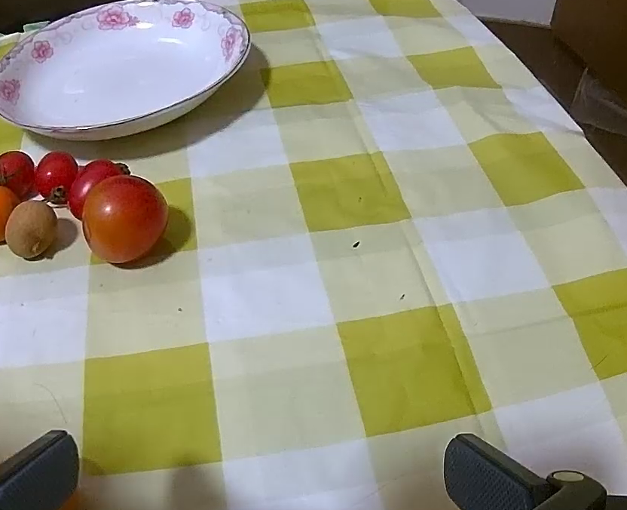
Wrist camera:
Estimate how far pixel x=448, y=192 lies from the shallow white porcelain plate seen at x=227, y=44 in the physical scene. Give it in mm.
188 millimetres
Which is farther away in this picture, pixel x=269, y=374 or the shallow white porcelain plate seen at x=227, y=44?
The shallow white porcelain plate seen at x=227, y=44
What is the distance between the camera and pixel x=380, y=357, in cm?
23.7 centimetres
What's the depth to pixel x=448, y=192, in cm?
30.7 centimetres
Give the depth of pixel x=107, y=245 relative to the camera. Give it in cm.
24.8 centimetres
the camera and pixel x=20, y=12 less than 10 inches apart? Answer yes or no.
No
